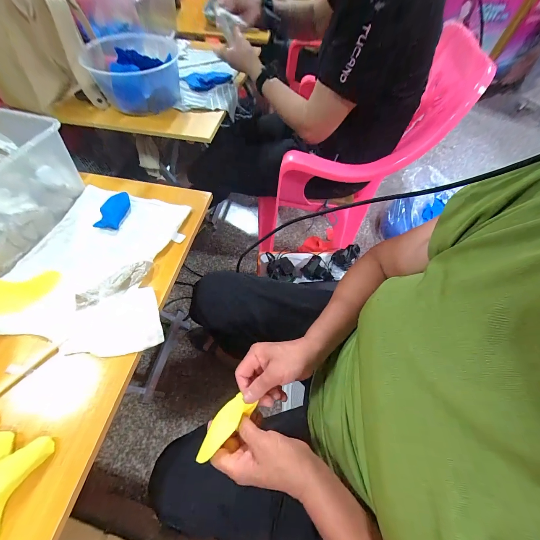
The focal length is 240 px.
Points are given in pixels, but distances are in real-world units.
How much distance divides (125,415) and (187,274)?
51.3 centimetres

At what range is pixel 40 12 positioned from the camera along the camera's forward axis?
510 millimetres

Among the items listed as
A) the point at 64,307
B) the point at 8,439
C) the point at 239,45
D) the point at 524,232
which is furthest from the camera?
the point at 239,45

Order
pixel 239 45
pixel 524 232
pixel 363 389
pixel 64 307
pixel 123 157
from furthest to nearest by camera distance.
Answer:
pixel 123 157 → pixel 239 45 → pixel 64 307 → pixel 363 389 → pixel 524 232

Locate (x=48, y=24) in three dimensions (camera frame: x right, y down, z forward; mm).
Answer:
(-483, -532, 527)

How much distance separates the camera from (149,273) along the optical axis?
1.395ft

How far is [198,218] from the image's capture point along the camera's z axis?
1.657 ft

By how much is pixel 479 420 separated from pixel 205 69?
101.6 cm

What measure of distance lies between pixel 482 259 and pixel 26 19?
923mm

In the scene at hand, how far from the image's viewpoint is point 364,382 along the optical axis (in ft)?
0.813

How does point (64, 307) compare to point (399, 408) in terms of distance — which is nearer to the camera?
point (399, 408)

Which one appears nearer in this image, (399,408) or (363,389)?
(399,408)

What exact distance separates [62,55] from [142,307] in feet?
2.130

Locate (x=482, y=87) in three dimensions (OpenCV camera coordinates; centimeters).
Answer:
(43.2, -37.1, 49.4)

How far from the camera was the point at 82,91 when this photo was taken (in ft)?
2.016

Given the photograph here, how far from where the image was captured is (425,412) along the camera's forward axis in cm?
18.2

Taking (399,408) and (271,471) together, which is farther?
(271,471)

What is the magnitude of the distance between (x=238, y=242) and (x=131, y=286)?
2.284 feet

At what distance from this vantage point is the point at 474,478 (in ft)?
0.483

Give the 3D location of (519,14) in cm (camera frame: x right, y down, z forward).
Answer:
(149.8, -153.3, 146.2)

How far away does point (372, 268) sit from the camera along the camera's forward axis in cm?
38.3

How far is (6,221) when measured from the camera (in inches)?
15.94

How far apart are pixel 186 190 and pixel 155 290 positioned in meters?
0.260
